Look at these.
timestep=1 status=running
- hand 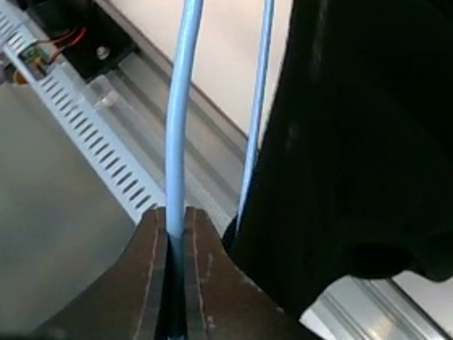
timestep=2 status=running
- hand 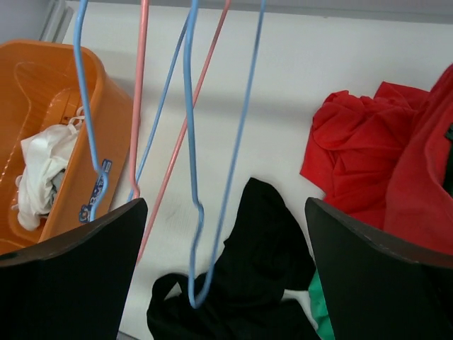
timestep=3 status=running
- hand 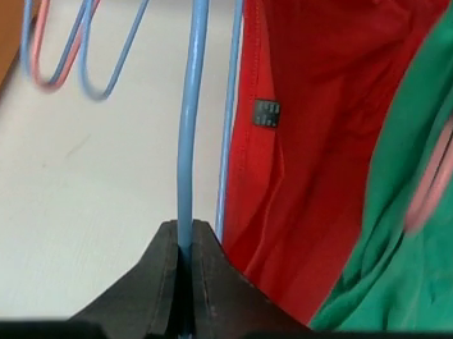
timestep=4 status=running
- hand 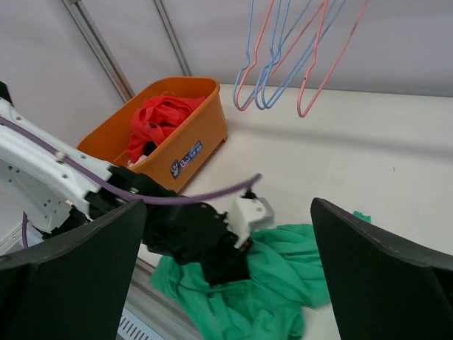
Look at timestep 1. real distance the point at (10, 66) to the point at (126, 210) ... 25.7 cm.
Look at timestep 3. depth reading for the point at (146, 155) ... 58.5 cm.
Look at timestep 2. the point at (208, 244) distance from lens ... 51.3 cm.
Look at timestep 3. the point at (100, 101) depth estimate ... 61.4 cm.
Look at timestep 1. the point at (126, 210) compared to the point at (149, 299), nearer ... The point at (149, 299).
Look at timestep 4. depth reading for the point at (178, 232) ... 35.4 cm.
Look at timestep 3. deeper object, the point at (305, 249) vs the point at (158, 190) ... The point at (158, 190).
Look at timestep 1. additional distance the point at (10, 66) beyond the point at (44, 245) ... 11.6 cm.
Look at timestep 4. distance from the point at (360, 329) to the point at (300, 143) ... 68.6 cm.
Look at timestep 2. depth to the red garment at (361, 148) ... 44.3 cm.
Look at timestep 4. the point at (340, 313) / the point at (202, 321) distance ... 39.2 cm.
